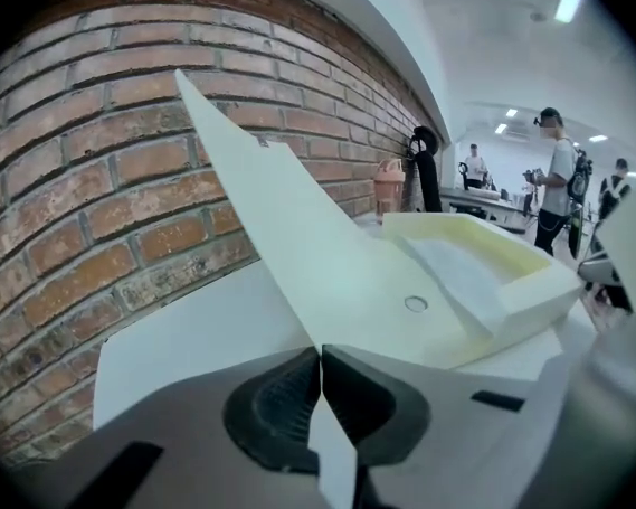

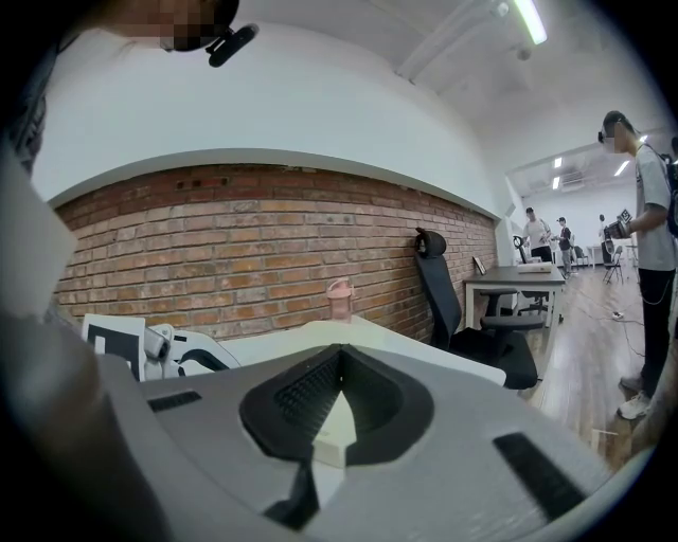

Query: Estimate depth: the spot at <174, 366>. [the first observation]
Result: Its depth is about 5 inches.
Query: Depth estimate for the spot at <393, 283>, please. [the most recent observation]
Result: Roughly 33 inches.
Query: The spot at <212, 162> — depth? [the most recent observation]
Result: 17 inches, roughly.
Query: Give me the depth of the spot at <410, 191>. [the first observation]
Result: It's roughly 39 inches from the lens.
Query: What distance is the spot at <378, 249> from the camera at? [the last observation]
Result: Close to 32 inches.
